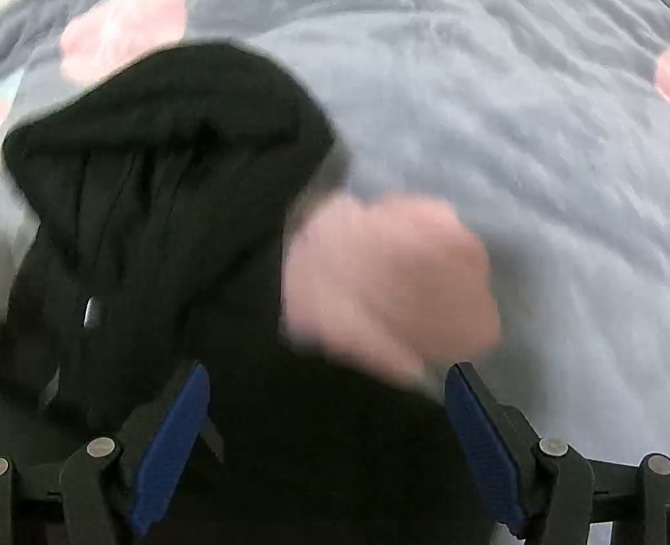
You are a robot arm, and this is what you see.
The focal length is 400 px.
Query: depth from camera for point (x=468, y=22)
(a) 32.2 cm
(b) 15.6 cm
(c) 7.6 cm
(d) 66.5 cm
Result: a
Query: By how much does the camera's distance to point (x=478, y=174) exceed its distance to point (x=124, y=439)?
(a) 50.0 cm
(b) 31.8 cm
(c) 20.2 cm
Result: c
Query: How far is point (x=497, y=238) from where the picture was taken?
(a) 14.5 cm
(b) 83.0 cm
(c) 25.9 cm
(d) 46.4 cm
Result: c
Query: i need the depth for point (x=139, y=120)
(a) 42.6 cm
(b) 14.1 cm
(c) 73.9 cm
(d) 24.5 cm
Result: d
